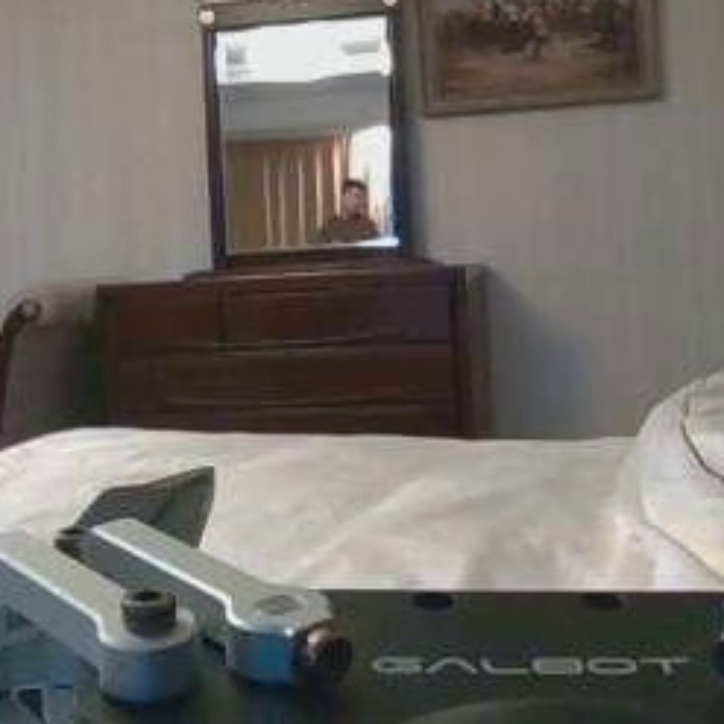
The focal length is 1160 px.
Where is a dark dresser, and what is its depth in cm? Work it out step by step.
Location: (326, 350)
Endpoints: (101, 348), (485, 348)
Size in the image = 485 - 101 = 384 px
Real size ≈ 117.4 cm
Depth = focal length · real size / size in the image = 1160 · 117.4 / 384 = 354.6 cm
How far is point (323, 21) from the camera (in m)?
3.88
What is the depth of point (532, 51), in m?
3.81
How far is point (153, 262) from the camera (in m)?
4.01
